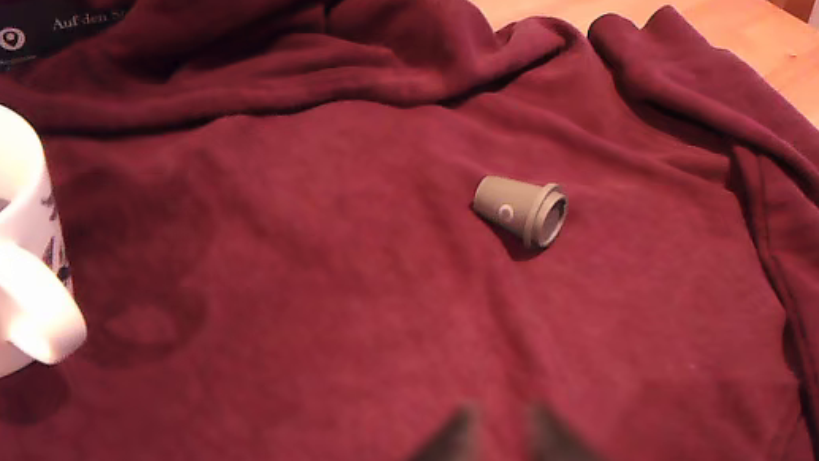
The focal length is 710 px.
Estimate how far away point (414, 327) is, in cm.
33.2
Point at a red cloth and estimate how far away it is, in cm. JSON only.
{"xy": [271, 146], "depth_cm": 38.8}
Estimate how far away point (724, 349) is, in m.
0.35
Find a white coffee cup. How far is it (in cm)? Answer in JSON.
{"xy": [21, 336], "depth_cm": 26.4}
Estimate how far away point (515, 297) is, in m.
0.35
